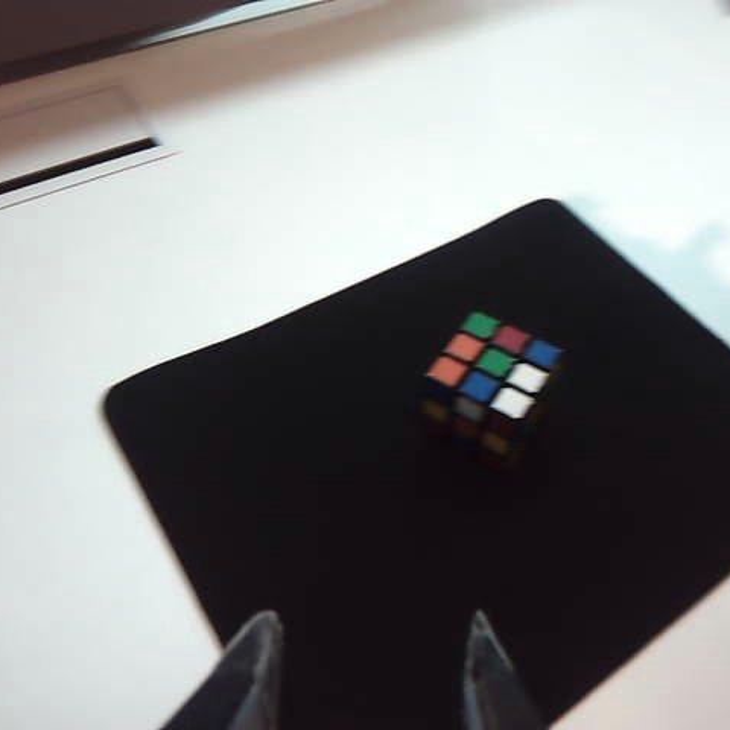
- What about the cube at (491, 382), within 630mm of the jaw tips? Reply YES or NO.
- YES
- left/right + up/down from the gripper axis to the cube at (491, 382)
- right 34mm, down 105mm
